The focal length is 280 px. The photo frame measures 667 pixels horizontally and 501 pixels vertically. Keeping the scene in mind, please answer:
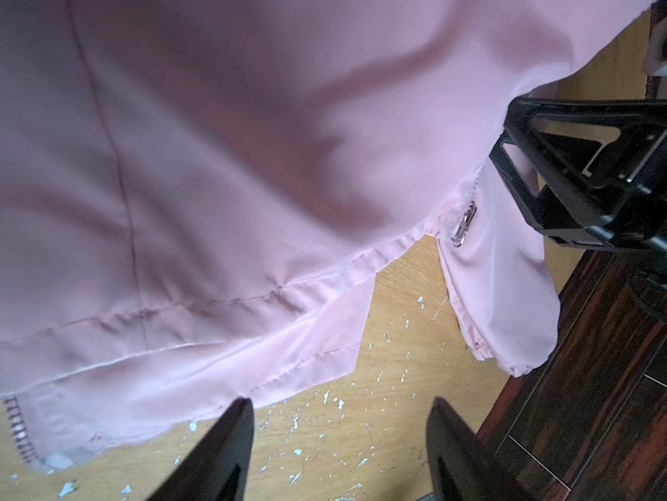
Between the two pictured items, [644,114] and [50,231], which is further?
[644,114]

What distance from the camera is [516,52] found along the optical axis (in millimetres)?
128

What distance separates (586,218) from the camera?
0.15m

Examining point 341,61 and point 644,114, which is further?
point 644,114

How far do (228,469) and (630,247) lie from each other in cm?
21.1

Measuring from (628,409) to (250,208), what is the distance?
2.261 ft

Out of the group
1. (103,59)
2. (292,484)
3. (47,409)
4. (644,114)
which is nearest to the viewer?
(103,59)

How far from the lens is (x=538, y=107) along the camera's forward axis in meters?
0.16

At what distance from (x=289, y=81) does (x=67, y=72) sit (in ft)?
0.23

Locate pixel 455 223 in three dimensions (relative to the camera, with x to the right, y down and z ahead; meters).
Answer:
(0.095, -0.020, 0.218)

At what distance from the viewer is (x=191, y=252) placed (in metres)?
0.11

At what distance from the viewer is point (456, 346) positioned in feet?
1.13

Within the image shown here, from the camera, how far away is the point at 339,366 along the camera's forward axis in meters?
0.18

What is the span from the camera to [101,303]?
9.9 centimetres

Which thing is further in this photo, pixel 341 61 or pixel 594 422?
pixel 594 422

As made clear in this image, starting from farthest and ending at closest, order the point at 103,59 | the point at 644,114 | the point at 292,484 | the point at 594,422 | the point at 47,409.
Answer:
1. the point at 594,422
2. the point at 292,484
3. the point at 644,114
4. the point at 47,409
5. the point at 103,59

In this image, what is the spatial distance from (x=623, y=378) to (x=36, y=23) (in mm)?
755

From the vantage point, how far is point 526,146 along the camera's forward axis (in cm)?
16.5

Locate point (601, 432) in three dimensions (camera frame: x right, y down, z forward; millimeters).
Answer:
(466, 295, 475)

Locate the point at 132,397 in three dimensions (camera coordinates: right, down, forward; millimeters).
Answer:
(-85, 58, 119)

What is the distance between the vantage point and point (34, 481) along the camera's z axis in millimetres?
128

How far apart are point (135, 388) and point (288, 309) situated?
69mm
